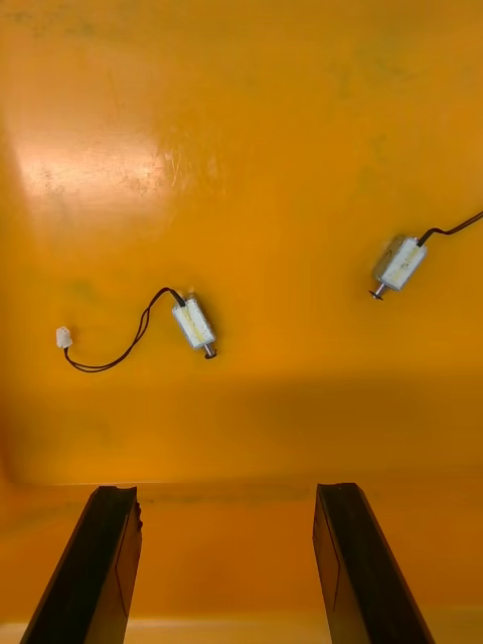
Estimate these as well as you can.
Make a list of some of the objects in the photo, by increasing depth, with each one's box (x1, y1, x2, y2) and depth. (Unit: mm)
small metal solenoid: [369, 235, 428, 300]; 158 mm
small metal solenoid: [172, 297, 216, 359]; 167 mm

